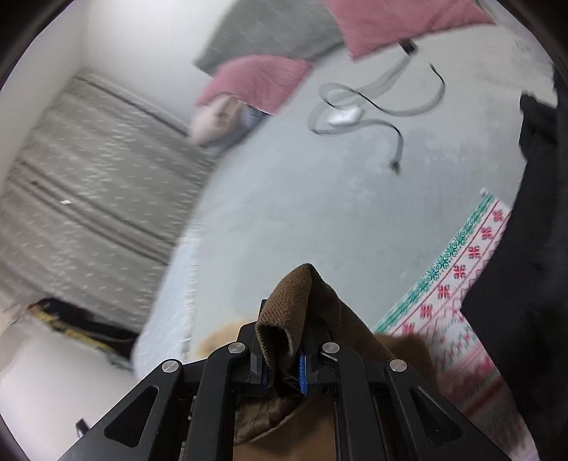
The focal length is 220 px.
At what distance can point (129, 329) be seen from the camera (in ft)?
5.411

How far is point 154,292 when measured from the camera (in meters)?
1.846

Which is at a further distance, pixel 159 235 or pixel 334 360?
pixel 159 235

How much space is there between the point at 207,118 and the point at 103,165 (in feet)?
4.656

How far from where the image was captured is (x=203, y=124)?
102.0cm

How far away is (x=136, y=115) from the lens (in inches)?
61.95

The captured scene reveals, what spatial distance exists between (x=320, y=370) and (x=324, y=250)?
0.298 meters

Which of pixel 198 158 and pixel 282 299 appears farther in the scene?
pixel 198 158

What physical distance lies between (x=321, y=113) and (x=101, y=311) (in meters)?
2.309

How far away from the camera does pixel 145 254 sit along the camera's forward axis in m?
1.795

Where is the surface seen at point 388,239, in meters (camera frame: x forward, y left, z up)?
(0.278, -0.143, 0.011)

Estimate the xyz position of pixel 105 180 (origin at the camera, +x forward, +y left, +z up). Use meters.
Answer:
(1.490, 1.691, 0.639)

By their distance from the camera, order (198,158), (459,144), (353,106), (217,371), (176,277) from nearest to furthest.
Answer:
(217,371) < (459,144) < (353,106) < (176,277) < (198,158)

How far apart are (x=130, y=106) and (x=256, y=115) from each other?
176.9cm

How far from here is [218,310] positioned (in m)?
0.533

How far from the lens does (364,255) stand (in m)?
0.298

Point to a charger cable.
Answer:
(373, 103)

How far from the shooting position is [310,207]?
43.6cm
